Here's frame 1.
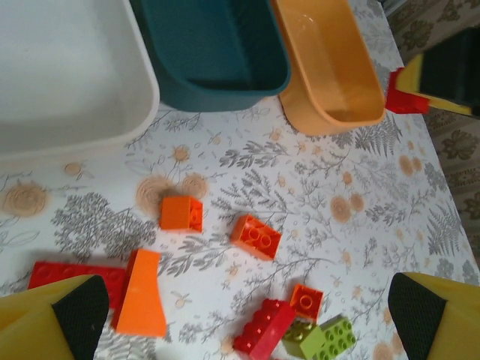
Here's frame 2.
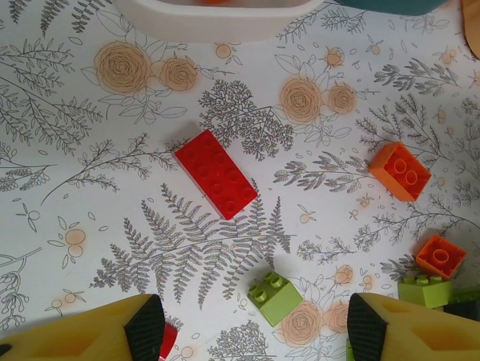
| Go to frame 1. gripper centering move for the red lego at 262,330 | Right 17 mm, then down 176 mm |
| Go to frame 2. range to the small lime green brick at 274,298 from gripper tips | 144 mm |
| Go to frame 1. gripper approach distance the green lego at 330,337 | 153 mm |
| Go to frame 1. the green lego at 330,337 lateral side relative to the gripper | Right |
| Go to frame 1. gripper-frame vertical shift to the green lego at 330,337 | Down 238 mm |
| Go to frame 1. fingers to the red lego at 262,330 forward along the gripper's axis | 116 mm |
